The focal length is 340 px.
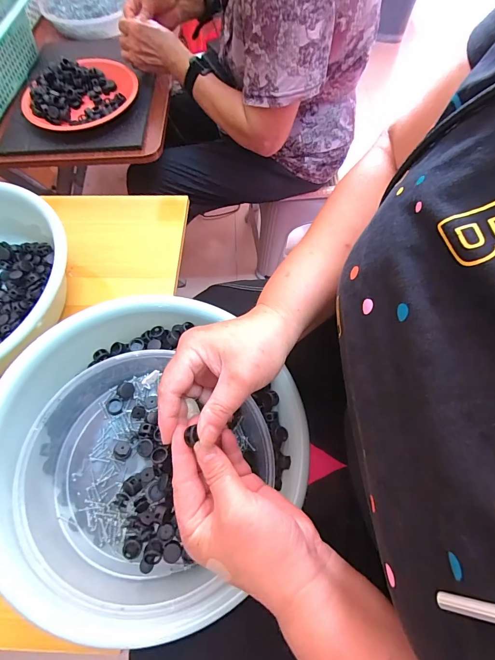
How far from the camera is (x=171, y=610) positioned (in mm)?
281

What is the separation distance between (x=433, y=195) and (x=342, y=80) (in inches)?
23.38

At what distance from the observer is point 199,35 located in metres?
0.826

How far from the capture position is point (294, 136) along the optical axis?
0.662m

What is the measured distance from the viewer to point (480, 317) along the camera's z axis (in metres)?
0.138

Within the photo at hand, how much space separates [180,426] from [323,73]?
22.95 inches

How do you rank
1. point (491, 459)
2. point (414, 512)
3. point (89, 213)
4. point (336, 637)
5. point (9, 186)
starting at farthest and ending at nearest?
1. point (89, 213)
2. point (9, 186)
3. point (336, 637)
4. point (414, 512)
5. point (491, 459)

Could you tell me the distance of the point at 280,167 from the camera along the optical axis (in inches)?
28.16

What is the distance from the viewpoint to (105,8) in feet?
3.099

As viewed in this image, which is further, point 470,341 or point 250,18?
point 250,18

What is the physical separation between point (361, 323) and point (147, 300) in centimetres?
25.8

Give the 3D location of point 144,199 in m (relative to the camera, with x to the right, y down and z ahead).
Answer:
(-0.180, -0.230, 0.593)

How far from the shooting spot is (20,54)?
806mm

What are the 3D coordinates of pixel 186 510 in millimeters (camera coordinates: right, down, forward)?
(-43, 129, 241)

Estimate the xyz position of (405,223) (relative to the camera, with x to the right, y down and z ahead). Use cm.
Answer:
(8.6, -5.8, 18.2)

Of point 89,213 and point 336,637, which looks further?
point 89,213

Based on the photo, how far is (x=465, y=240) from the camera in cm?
14.9

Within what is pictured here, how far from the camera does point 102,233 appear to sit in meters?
0.573

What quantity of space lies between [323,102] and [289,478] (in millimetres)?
653

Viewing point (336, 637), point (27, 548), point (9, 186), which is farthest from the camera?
point (9, 186)

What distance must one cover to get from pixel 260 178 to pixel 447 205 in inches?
25.51

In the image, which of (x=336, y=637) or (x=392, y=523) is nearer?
(x=392, y=523)

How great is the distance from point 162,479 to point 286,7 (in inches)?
24.43
